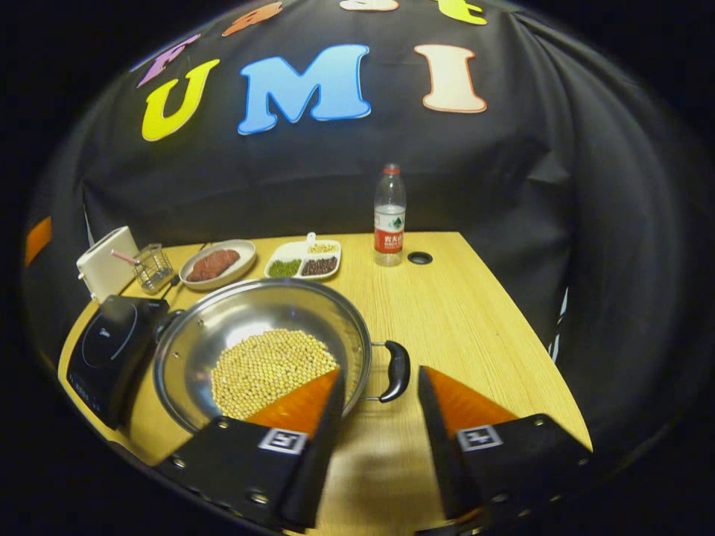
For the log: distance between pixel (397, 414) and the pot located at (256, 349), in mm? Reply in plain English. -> That's roughly 201 millimeters.
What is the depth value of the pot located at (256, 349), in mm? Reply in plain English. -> Roughly 284 millimeters from the viewpoint.
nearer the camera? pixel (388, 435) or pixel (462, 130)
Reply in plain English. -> The nearer one is pixel (388, 435).
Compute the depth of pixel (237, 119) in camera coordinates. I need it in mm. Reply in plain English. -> Roughly 464 millimeters from the viewpoint.
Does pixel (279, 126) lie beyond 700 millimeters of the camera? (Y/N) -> N
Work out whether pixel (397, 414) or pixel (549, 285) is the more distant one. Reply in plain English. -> Pixel (549, 285) is the farther one.
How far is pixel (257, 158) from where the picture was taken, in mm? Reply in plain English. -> I'd estimate 538 millimeters.
